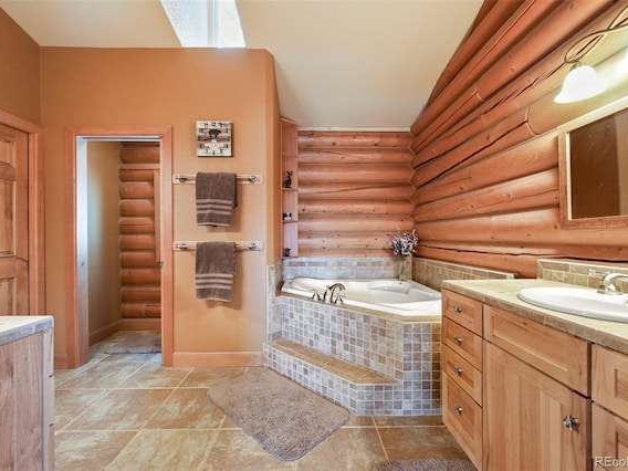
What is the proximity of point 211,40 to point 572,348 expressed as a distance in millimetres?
3223

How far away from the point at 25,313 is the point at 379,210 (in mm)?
3621

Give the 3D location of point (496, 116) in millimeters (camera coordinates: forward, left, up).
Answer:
(2012, -1308, 851)

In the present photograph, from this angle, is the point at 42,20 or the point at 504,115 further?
the point at 42,20

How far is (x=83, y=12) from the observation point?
2250 mm

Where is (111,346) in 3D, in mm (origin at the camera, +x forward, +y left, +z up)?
(2980, 2166, -1184)

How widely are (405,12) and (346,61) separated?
60 centimetres

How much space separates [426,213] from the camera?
10.5 feet

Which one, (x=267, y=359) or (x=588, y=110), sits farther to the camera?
(x=267, y=359)

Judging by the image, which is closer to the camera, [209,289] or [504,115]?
[504,115]

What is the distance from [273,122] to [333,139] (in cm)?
109

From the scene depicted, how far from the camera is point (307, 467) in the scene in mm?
1444

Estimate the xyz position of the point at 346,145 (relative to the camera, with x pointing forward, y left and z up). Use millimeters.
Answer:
(3554, -411, 1143)

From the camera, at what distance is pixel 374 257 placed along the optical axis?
3545 millimetres

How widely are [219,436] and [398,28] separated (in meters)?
3.22

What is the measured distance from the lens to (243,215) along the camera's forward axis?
8.40 ft

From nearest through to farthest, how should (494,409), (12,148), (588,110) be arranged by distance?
(494,409) → (588,110) → (12,148)

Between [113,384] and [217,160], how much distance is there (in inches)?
80.0

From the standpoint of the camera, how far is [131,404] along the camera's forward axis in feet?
6.52

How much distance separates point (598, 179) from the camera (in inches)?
53.0

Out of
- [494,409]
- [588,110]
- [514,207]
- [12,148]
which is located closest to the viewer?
[494,409]

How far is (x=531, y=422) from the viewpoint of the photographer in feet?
3.19

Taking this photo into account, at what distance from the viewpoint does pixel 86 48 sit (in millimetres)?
2517
